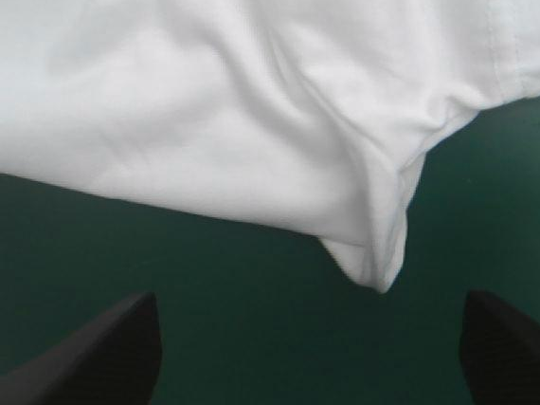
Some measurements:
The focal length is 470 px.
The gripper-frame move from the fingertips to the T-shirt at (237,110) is 0.025 meters left, 0.044 meters up and 0.066 meters forward.
